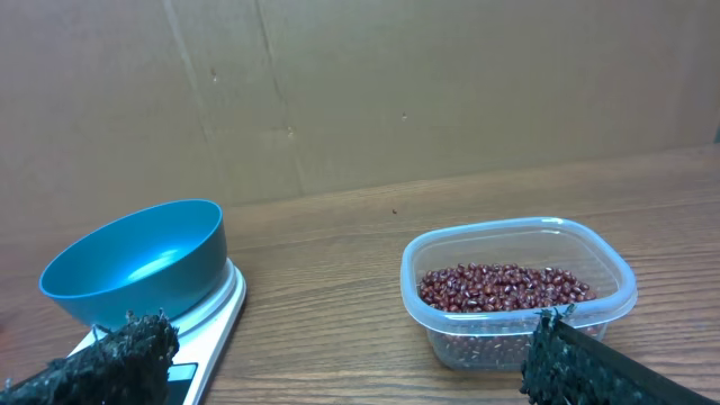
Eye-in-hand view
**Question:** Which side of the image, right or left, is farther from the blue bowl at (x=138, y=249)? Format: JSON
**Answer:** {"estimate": "right"}

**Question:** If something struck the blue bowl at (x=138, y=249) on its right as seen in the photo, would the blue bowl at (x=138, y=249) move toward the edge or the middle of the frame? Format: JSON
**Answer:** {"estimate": "the edge"}

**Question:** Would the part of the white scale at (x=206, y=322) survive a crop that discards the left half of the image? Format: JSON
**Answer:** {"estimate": "no"}

